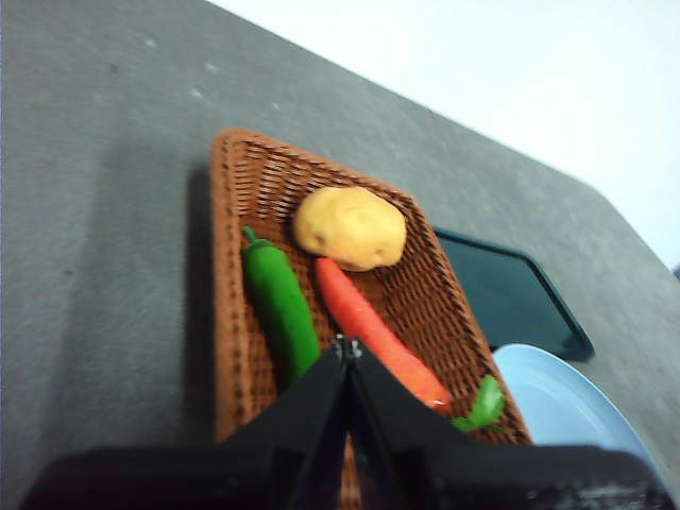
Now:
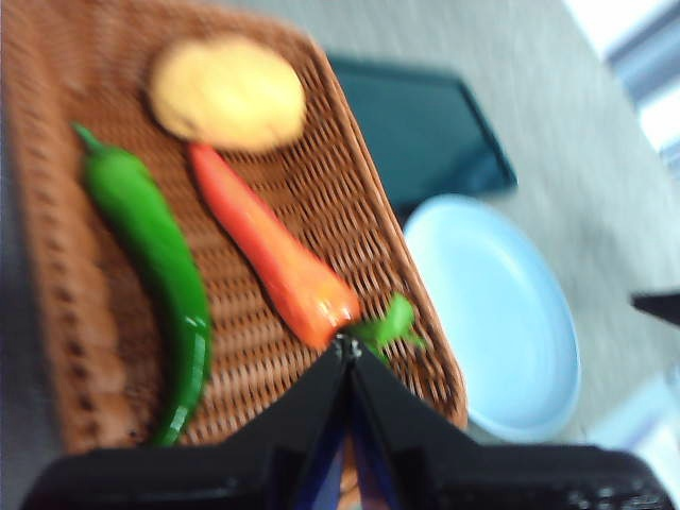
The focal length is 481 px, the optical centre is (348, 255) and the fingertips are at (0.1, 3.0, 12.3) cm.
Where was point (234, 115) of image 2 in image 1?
[355, 234]
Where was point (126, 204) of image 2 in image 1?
[272, 277]
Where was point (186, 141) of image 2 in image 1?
[314, 255]
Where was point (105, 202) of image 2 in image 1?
[256, 276]
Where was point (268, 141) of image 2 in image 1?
[376, 263]
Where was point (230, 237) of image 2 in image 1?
[339, 329]
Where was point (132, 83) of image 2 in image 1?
[281, 216]
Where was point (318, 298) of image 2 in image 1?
[413, 384]
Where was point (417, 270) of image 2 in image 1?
[500, 376]
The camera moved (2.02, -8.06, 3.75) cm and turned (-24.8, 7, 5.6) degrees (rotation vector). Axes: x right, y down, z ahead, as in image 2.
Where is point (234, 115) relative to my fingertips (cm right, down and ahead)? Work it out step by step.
Same point in image 1: (355, 234)
Lens distortion: small
Without the rotation = (355, 234) rotated by (24.8, -7, -5.6) degrees = (279, 8)
Disparity in y = 8 - 115 = -107 px
Pixels from centre = 8 - 255 = -247 px
Depth = (focal length * move down - pixels from centre * move ahead) / disparity = (481 * (-8.06) - (-247) * 3.75) / (-107) = (-3876.86 - (-926.25)) / (-107) = -2950.61 / (-107) = 27.6 cm
Right of the camera = (x - centre x) * depth / focal length = (234 - 348) * 27.6 / 481 = -6.5 cm
Down from the camera = (y - centre y) * depth / focal length = (115 - 255) * 27.6 / 481 = -8.0 cm
Offset = (right, down, depth) - fingertips = (-6.5, -8.0, 27.6) - (0.1, 3.0, 12.3) = (-6.6, -11.0, 15.3) cm
Between the fingers? no
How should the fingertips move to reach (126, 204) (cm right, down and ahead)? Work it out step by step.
Same point in image 1: (272, 277)
Lens distortion: small
Without the rotation = (272, 277) rotated by (24.8, -7, -5.6) degrees = (193, 68)
Disparity in y = 68 - 204 = -136 px
Pixels from centre = 68 - 255 = -187 px
Depth = (focal length * move down - pixels from centre * move ahead) / disparity = (481 * (-8.06) - (-187) * 3.75) / (-136) = (-3876.86 - (-701.25)) / (-136) = -3175.61 / (-136) = 23.4 cm
Right of the camera = (x - centre x) * depth / focal length = (126 - 348) * 23.4 / 481 = -10.8 cm
Down from the camera = (y - centre y) * depth / focal length = (204 - 255) * 23.4 / 481 = -2.5 cm
Offset = (right, down, depth) - fingertips = (-10.8, -2.5, 23.4) - (0.1, 3.0, 12.3) = (-10.9, -5.5, 11.1) cm
Between the fingers? no
